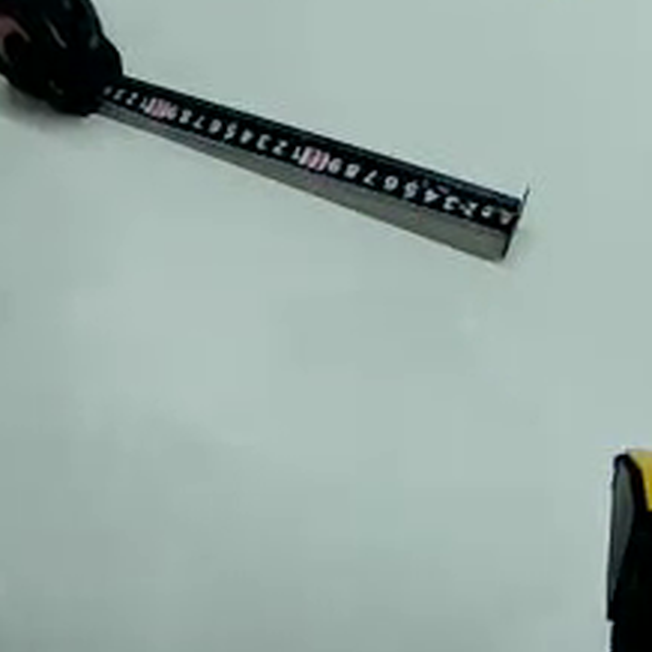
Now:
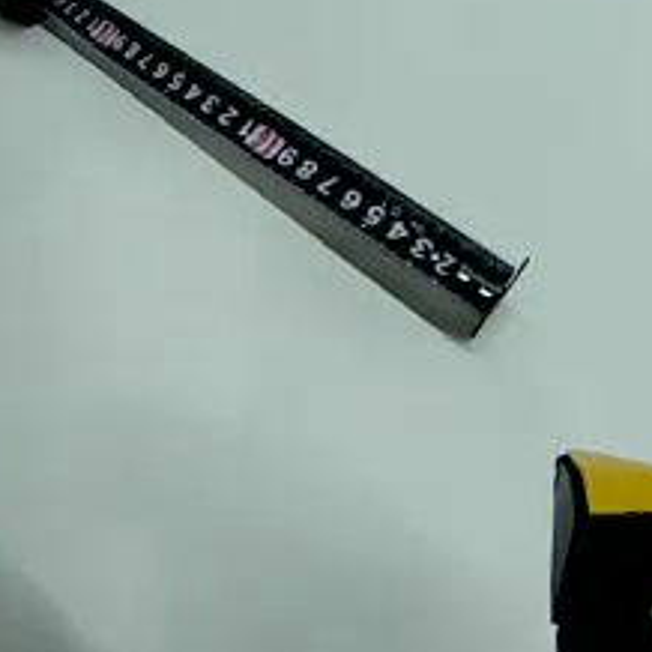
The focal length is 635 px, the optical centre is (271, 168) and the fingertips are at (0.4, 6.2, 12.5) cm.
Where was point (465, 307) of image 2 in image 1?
[494, 235]
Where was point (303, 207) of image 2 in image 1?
[354, 197]
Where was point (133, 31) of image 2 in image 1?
[182, 101]
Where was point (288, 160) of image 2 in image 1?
[336, 167]
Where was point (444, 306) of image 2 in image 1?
[475, 239]
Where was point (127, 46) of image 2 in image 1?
[179, 113]
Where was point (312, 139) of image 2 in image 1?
[349, 147]
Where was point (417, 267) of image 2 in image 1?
[452, 216]
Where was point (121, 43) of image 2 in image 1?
[174, 112]
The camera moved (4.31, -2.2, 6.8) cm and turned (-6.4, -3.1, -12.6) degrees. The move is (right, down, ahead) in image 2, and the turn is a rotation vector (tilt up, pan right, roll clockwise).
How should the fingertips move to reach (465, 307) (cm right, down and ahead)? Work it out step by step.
Match in image 1: (494, 235)
Lens distortion: small
Without the rotation = (494, 235) rotated by (6.4, 3.1, 12.6) degrees = (518, 216)
Parallax in y = 216 - 307 = -91 px
Pixels from centre = 216 - 168 = 48 px
Depth = (focal length * move down - pixels from centre * move ahead) / parallax = (635 * (-2.2) - 48 * 6.8) / (-91) = (-1397 - 326.4) / (-91) = -1723.4 / (-91) = 18.9 cm
Right of the camera: about 6.1 cm
Down from the camera: about 4.4 cm
Offset = (right, down, depth) - fingertips = (6.1, 4.4, 18.9) - (0.4, 6.2, 12.5) = (5.7, -1.8, 6.4) cm
Between the fingers? no
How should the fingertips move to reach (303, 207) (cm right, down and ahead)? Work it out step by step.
Match in image 1: (354, 197)
Lens distortion: small
Without the rotation = (354, 197) rotated by (6.4, 3.1, 12.6) degrees = (388, 148)
Parallax in x = 388 - 303 = 85 px
Pixels from centre = 388 - 271 = 117 px
Depth = (focal length * move right - pixels from centre * move ahead) / parallax = (635 * 4.31 - 117 * 6.8) / 85 = (2736.85 - 795.6) / 85 = 1941.25 / 85 = 22.8 cm
Right of the camera = (x - centre x) * depth / focal length = (303 - 271) * 22.8 / 635 = 1.1 cm
Down from the camera = (y - centre y) * depth / focal length = (207 - 168) * 22.8 / 635 = 1.4 cm
Offset = (right, down, depth) - fingertips = (1.1, 1.4, 22.8) - (0.4, 6.2, 12.5) = (0.7, -4.8, 10.3) cm
Between the fingers? no
